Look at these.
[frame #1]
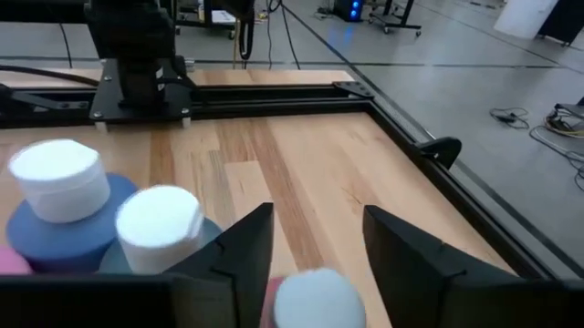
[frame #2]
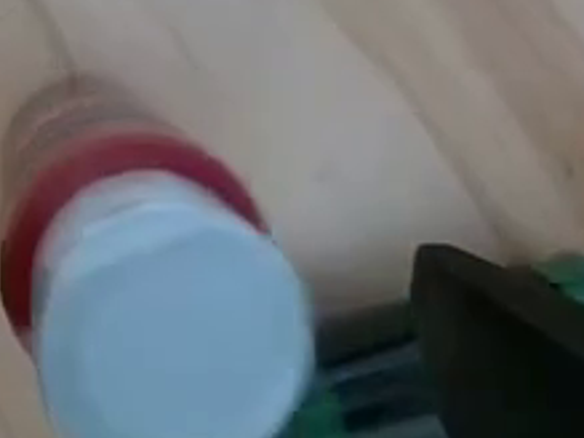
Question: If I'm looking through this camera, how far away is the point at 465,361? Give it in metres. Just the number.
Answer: 0.10

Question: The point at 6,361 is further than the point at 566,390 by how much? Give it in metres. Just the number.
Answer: 0.09

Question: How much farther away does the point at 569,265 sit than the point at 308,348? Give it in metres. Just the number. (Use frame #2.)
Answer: 0.11

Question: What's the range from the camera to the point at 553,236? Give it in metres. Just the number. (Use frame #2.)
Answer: 0.21

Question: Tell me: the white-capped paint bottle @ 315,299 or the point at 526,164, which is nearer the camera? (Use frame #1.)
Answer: white-capped paint bottle @ 315,299

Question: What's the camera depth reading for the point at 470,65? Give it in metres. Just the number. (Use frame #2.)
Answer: 0.19

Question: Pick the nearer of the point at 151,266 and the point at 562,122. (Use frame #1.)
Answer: point at 151,266

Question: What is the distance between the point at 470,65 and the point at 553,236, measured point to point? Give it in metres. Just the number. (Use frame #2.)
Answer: 0.04

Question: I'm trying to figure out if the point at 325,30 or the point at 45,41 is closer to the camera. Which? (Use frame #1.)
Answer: point at 45,41

